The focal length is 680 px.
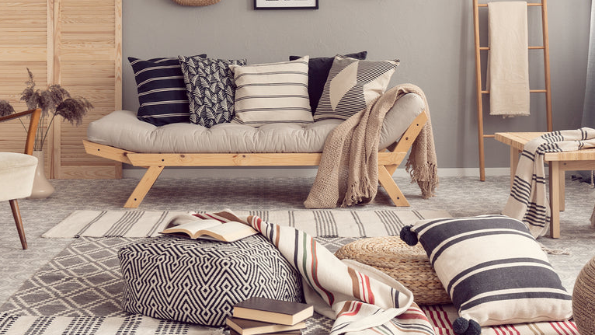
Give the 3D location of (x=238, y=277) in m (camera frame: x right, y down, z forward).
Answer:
(-0.18, 0.34, 2.12)

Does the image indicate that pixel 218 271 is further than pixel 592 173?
No

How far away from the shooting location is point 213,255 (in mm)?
2150

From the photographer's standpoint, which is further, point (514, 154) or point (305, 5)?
point (305, 5)

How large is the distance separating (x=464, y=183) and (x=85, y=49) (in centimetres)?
295

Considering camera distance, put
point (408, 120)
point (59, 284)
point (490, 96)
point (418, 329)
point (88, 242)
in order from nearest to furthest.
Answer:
point (418, 329) < point (59, 284) < point (88, 242) < point (408, 120) < point (490, 96)

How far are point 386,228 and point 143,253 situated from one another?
158 cm

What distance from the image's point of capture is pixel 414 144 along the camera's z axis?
14.2 feet

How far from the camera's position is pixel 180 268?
7.08 ft

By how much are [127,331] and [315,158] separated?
2.18 meters

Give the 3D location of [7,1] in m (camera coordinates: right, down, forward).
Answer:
(-2.16, -1.24, 5.01)

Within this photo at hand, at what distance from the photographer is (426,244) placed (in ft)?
7.69

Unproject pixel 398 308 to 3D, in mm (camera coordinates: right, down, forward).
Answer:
(308, 430, 2110)

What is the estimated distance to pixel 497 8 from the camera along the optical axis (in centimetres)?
501

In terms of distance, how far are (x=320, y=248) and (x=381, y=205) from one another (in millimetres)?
1875

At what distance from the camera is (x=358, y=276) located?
223cm

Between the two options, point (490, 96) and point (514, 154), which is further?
point (490, 96)

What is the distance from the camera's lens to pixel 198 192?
15.1 feet

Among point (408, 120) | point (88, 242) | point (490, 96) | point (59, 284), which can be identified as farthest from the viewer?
point (490, 96)

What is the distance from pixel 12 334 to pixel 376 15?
3.77 m

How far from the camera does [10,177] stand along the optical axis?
300 cm

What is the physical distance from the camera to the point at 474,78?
519 cm

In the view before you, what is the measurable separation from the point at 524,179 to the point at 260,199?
1.67m
